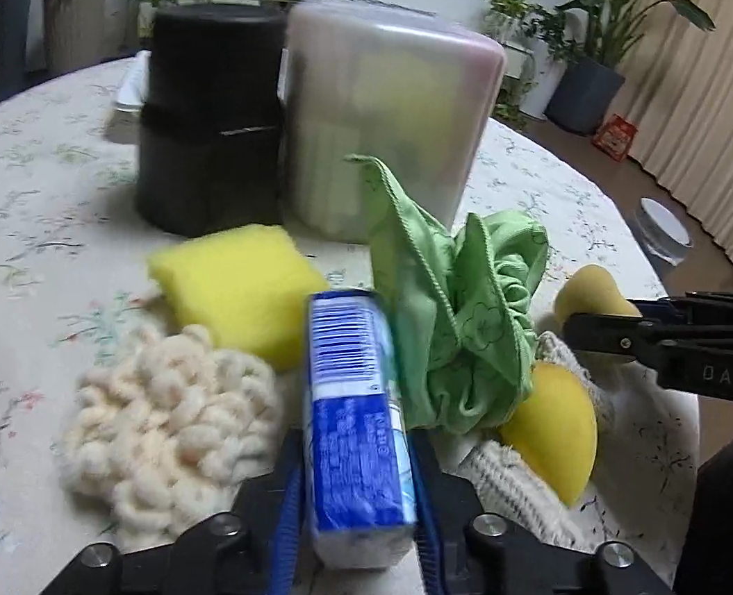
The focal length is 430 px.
1. Does the point at (x=326, y=232) lie farther from the camera than the point at (x=470, y=78)? Write 1 for yes and 0 for no.
1
2. Compute the norm of the vector from the point at (x=440, y=3) to the point at (x=456, y=430).
~255.2 centimetres
3. The point at (x=456, y=430) further away than the point at (x=643, y=267)? Write 1 for yes and 0 for no.
0
4. Need the closer of the point at (x=597, y=176) and the point at (x=534, y=162) to the camera.
The point at (x=534, y=162)
5. Depth to the point at (x=440, y=3), please.
~198.8 centimetres
6. Please compute the straight-line distance between the point at (x=643, y=267) and the point at (x=326, y=232).
~28.6 centimetres
